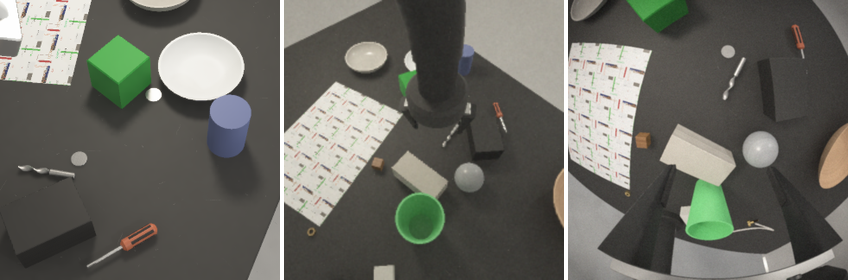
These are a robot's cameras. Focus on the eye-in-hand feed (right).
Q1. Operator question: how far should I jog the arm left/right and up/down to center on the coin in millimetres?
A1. 14 mm to the right, 95 mm up

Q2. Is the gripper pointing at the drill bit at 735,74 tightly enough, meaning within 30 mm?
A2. no

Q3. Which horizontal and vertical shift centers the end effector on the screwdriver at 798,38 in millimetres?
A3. 128 mm to the right, 136 mm up

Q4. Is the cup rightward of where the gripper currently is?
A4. no

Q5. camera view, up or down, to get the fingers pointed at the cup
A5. down

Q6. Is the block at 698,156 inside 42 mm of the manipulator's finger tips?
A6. no

